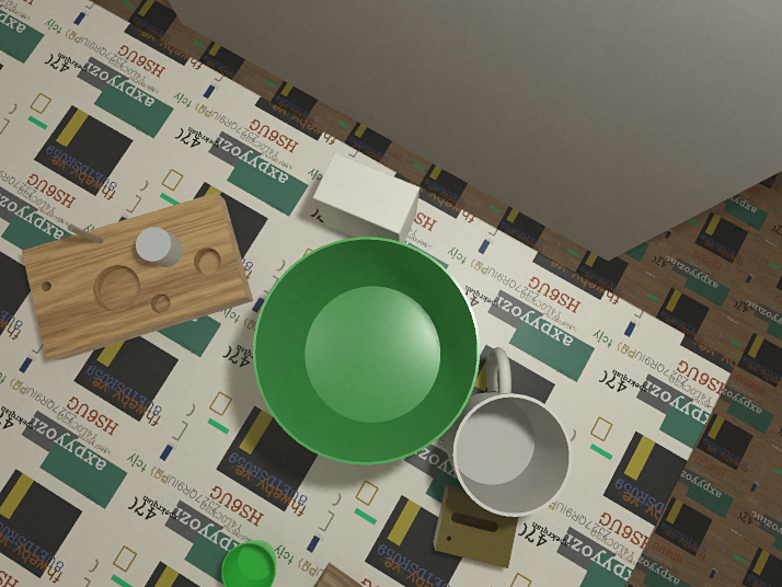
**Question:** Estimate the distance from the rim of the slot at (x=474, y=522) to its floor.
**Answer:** 14 mm.

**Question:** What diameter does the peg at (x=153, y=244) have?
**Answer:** 32 mm.

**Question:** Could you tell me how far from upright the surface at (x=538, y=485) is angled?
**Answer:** 1 degree.

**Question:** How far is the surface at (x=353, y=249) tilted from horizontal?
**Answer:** 87 degrees.

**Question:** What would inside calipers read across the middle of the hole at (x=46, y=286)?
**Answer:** 9 mm.

